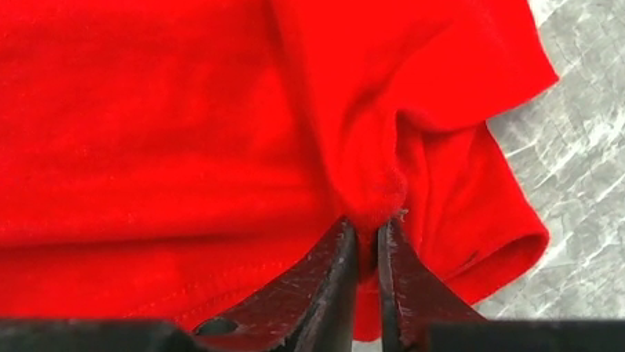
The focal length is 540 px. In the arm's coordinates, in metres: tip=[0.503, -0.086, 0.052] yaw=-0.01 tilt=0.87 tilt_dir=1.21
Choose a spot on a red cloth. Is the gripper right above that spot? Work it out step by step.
Red cloth: pixel (214, 43)
Spot straight below the gripper: (361, 226)
Gap right in the image ≈ -0.037 m
Gap up in the image ≈ 0.052 m
Image right, in the arm's axes = (cos(yaw), sin(yaw)) = (cos(-0.01), sin(-0.01)) = (1.000, -0.010)
Image up, in the arm's axes = (-sin(yaw), cos(yaw)) = (0.010, 1.000)
Move = gap right · image right + gap up · image up = -0.037 · (1.000, -0.010) + 0.052 · (0.010, 1.000) = (-0.036, 0.052) m
Goal = tip + move = (0.503, -0.086) + (-0.036, 0.052) = (0.467, -0.034) m
Distance to move = √((-0.036)² + 0.052²) = 0.063 m
Lined up (within 0.02 m)? 0.063 ≥ 0.02, so no
